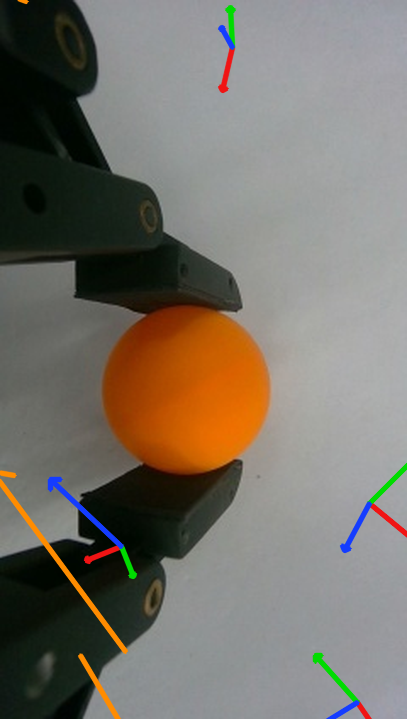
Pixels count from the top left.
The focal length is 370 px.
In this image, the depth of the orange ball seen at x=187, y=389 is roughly 3 inches.
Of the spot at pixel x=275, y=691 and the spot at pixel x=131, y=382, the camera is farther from the spot at pixel x=275, y=691.
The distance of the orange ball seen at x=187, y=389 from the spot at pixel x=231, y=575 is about 3 inches.
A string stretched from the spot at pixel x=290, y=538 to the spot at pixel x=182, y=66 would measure 7 inches.
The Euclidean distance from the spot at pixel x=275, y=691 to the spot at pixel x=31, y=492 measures 4 inches.
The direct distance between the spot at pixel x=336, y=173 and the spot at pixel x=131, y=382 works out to 4 inches.
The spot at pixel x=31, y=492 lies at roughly 5 inches from the camera.
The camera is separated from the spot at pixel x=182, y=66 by 5 inches.
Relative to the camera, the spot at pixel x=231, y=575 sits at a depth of 5 inches.
